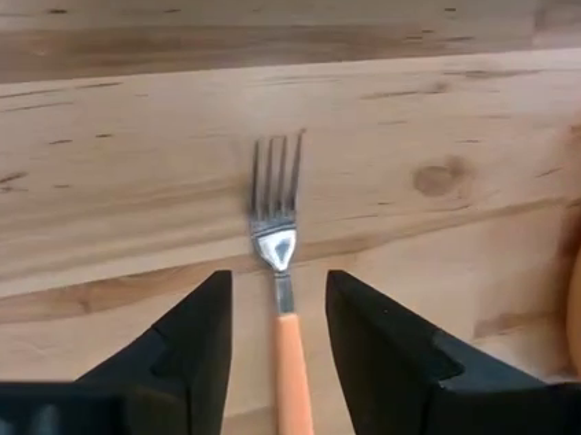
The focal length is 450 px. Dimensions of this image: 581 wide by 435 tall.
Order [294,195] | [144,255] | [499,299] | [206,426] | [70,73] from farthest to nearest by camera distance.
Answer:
[499,299] > [294,195] > [144,255] > [70,73] > [206,426]

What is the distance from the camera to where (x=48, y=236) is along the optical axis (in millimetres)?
183

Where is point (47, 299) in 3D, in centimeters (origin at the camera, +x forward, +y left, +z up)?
(19.0, 11.0, -3.7)

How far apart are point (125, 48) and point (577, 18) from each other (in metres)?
0.25

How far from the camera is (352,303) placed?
0.290 ft

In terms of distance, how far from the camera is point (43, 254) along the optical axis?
0.18 metres

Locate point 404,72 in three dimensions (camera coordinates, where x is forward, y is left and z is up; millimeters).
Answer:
(230, -57, 74)

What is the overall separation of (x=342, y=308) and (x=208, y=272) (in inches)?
5.29

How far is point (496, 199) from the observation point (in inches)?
11.00

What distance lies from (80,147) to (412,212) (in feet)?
0.58

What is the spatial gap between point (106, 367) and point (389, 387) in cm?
4.5

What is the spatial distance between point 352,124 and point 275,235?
0.07 m

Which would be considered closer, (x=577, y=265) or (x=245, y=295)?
(x=245, y=295)

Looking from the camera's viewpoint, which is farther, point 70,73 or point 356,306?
point 70,73

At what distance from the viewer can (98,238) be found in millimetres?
192

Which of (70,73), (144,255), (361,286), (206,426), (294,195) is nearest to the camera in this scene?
(206,426)

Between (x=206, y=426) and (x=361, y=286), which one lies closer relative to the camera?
(x=206, y=426)

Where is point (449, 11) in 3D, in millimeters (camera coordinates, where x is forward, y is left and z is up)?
(231, -79, 104)

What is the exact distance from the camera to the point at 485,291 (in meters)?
0.30

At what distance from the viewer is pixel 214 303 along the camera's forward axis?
0.08 meters

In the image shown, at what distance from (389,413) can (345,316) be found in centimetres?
2.2

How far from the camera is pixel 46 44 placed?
0.16 meters

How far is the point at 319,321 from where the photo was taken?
253 millimetres
